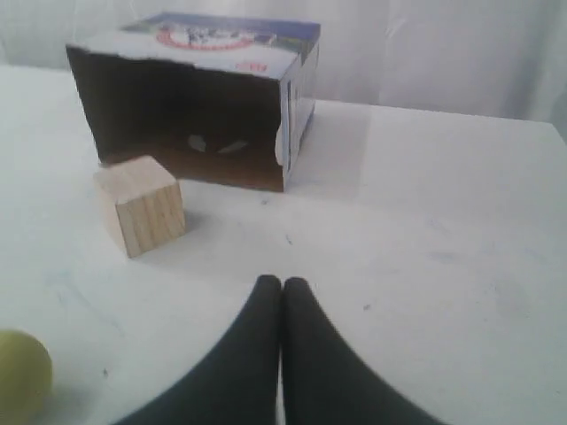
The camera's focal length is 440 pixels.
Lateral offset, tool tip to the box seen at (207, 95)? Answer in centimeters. 7.5 centimeters to the left
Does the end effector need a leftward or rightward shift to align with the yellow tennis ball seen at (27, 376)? left
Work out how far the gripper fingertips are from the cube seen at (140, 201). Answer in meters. 0.293 meters
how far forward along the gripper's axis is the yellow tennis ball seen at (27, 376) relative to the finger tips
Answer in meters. 0.113 meters
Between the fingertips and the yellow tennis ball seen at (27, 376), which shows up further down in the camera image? the yellow tennis ball seen at (27, 376)
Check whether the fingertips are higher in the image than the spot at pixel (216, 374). yes
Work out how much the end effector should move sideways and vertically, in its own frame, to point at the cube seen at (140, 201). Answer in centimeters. 12.1 centimeters to the left and 6.9 centimeters down
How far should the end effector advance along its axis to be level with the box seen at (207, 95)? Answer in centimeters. 37.1 centimeters
